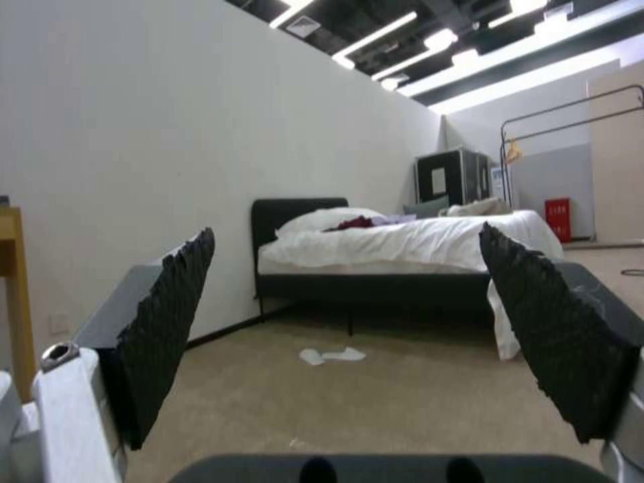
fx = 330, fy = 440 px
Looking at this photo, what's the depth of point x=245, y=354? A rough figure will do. 2.2m
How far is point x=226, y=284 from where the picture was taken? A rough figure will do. 2.7m
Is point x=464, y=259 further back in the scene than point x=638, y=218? No
